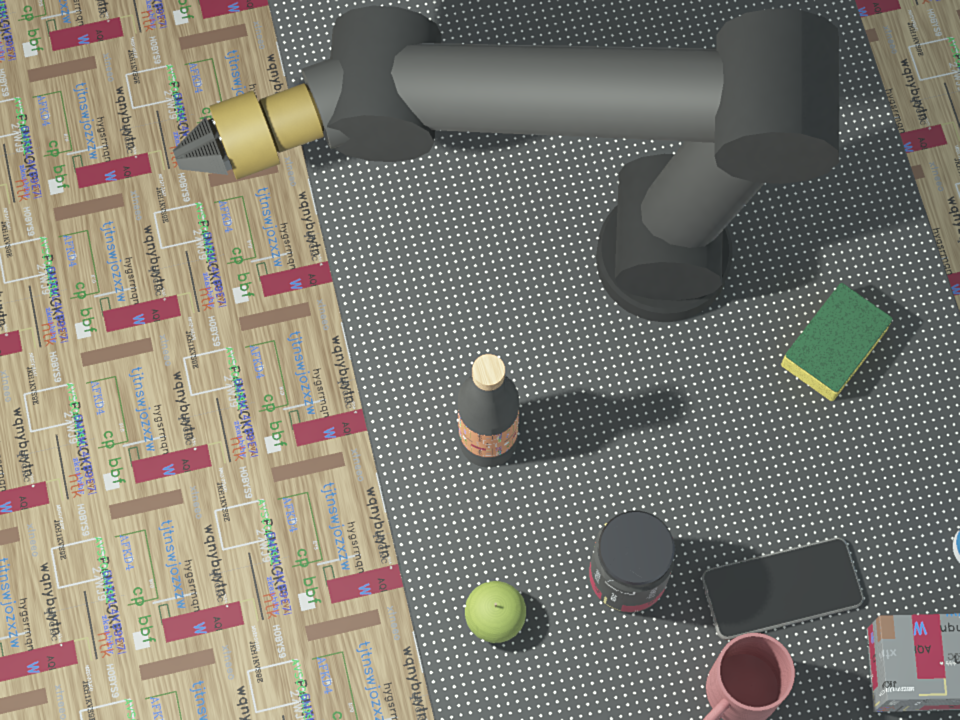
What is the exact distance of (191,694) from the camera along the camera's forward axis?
2.694 m

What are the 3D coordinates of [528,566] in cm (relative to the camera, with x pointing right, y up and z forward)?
(4.9, -21.0, 206.7)

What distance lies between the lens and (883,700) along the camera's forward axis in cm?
196.8

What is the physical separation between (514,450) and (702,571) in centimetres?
22.8

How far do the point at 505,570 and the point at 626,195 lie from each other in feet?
1.314

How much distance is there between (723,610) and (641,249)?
1.220 ft

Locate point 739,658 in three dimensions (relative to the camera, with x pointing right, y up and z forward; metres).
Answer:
(0.259, -0.298, 2.032)

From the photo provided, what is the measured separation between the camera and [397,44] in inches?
77.43

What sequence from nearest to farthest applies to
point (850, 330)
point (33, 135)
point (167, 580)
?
point (850, 330)
point (167, 580)
point (33, 135)

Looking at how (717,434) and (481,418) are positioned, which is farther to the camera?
(717,434)

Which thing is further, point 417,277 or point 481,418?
point 417,277

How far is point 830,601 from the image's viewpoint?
6.713ft

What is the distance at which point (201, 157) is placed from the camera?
6.452 ft

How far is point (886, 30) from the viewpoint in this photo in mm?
3004

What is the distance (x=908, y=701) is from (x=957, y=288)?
1.044 metres

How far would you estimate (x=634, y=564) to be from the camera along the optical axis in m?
1.941

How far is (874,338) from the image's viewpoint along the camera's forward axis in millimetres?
2106
